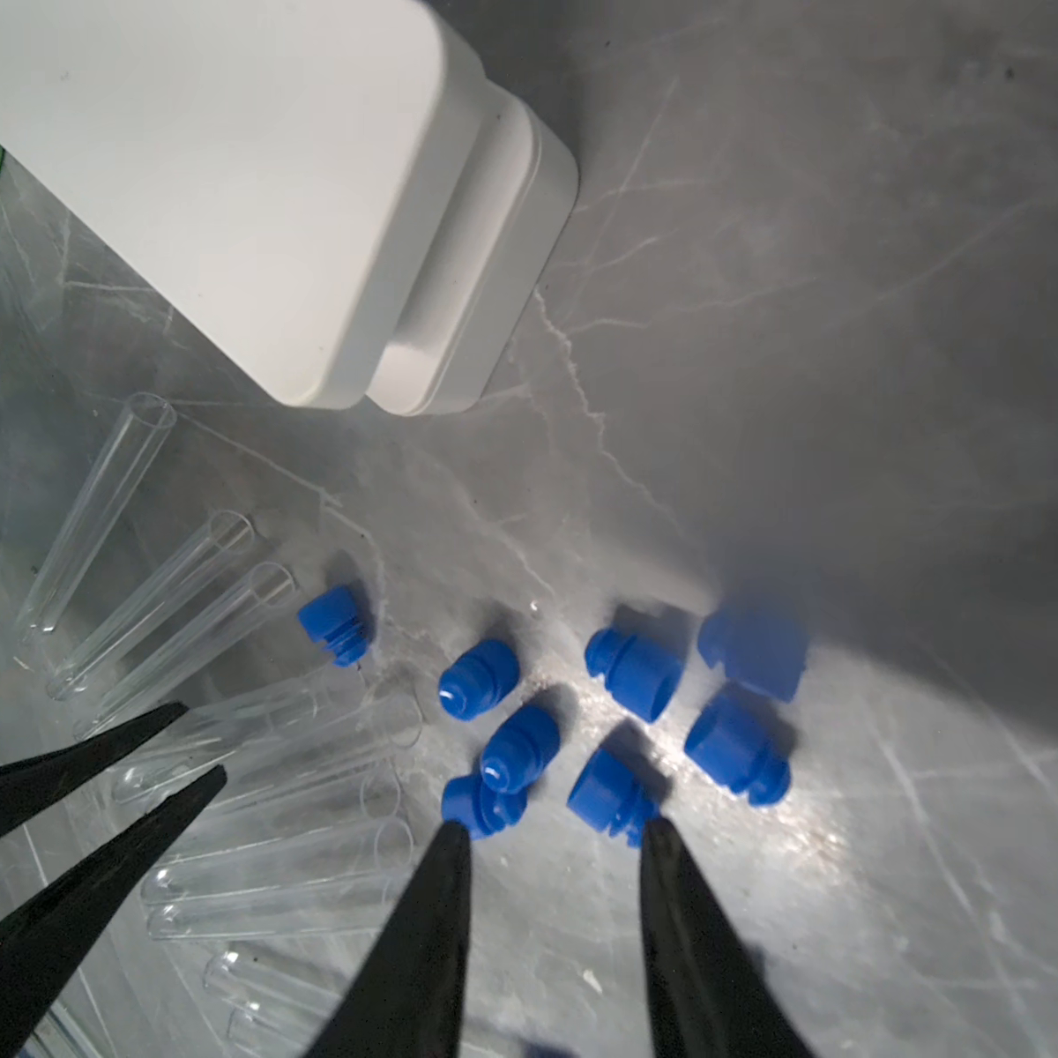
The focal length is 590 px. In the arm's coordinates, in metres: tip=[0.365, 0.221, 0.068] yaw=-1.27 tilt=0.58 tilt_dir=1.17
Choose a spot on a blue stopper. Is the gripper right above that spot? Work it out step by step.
Blue stopper: at (519, 751)
Where the gripper would land: (643, 717)
Gap right in the image ≈ -0.027 m
Gap up in the image ≈ -0.008 m
Image right, in the arm's axes = (cos(yaw), sin(yaw)) = (cos(-1.27), sin(-1.27)) = (0.296, -0.955)
Image up, in the arm's axes = (-sin(yaw), cos(yaw)) = (0.955, 0.296)
Move = gap right × image right + gap up × image up = -0.027 × (0.296, -0.955) + (-0.008) × (0.955, 0.296) = (-0.016, 0.023) m
Goal = tip + move = (0.365, 0.221) + (-0.016, 0.023) = (0.349, 0.244) m
Distance to move = √((-0.016)² + 0.023²) = 0.028 m
Lined up (within 0.02 m)? 0.028 ≥ 0.02, so no
